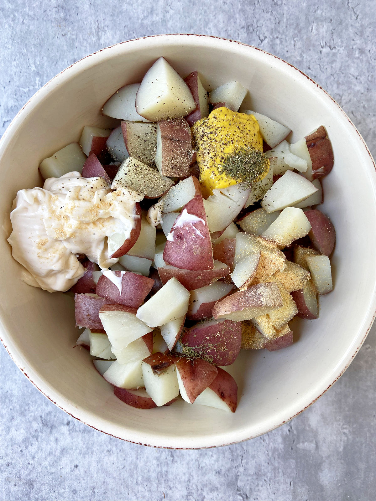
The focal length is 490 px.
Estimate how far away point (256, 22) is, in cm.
37.6
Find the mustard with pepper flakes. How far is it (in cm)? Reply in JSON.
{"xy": [222, 145], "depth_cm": 30.4}
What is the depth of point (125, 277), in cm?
30.5
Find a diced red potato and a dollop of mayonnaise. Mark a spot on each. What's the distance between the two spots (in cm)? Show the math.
Diced red potato: pixel (190, 239), depth ≈ 29.7 cm
Dollop of mayonnaise: pixel (69, 228), depth ≈ 30.0 cm
Difference across the image ≈ 7.4 cm
Depth difference = 30.0 − 29.7 = 0.3 cm
Distance = √(difference across the image² + depth difference²) = √(7.4² + 0.3²) = 7.4 cm
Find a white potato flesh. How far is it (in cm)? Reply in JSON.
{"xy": [163, 94], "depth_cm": 30.1}
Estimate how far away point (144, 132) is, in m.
0.318
